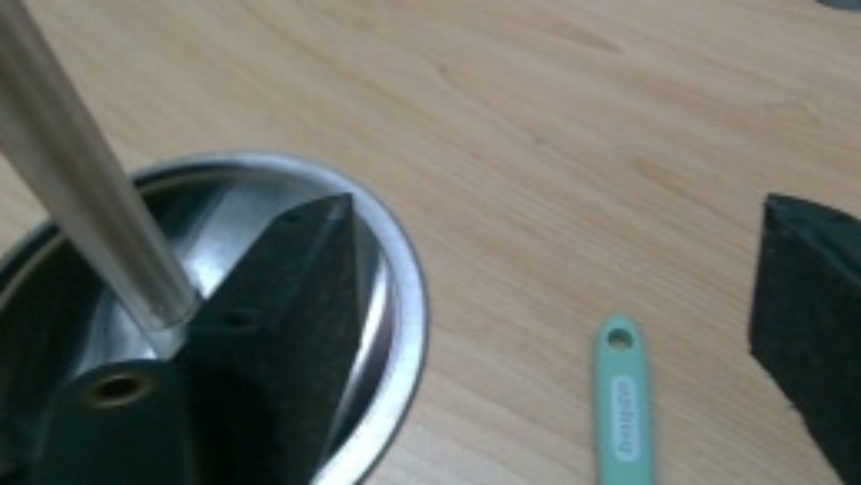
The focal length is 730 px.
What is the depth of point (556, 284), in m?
0.230
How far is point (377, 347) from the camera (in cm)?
21.4
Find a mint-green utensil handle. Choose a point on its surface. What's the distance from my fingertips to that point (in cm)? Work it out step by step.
Where the fingertips would meet: at (554, 240), depth ≈ 11.2 cm
Mint-green utensil handle: at (623, 373), depth ≈ 20.2 cm
Ahead = object depth - fingertip depth = 20.2 - 11.2 = 9.0 cm
Right of the fingertips ≈ 2.6 cm
Down from the fingertips ≈ 4.3 cm
Total distance = √(ahead² + right² + down²) = √(9.0² + 2.6² + 4.3²) = 10.3 cm
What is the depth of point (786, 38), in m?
0.305
